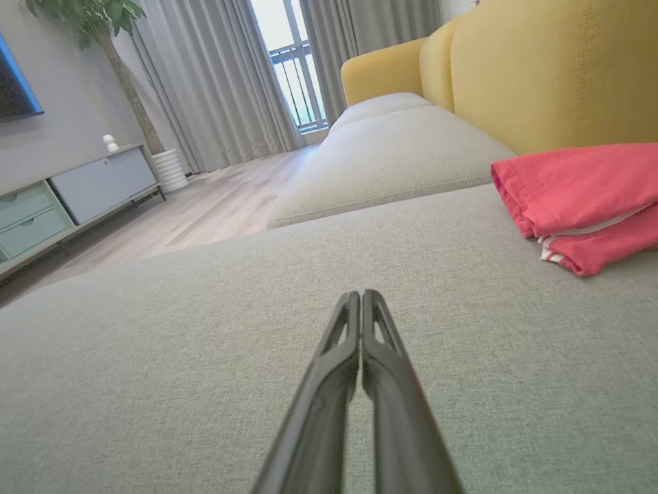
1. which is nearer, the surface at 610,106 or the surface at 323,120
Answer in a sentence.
Of the surface at 610,106 and the surface at 323,120, the lower depth value goes to the surface at 610,106.
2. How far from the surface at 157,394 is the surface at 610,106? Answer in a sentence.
From the surface at 610,106 to the surface at 157,394 it is 2.2 ft.
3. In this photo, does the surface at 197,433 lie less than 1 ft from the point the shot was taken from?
yes
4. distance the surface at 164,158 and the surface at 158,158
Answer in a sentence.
The surface at 164,158 and the surface at 158,158 are 0.2 ft apart.
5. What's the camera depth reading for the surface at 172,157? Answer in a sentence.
From where the picture was taken, the surface at 172,157 is about 10.9 ft away.
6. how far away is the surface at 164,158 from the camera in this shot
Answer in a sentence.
By my estimate, the surface at 164,158 is 10.6 ft from the camera.
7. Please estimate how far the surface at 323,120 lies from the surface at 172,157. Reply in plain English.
Straight-line distance, the surface at 323,120 to the surface at 172,157: 5.2 ft.
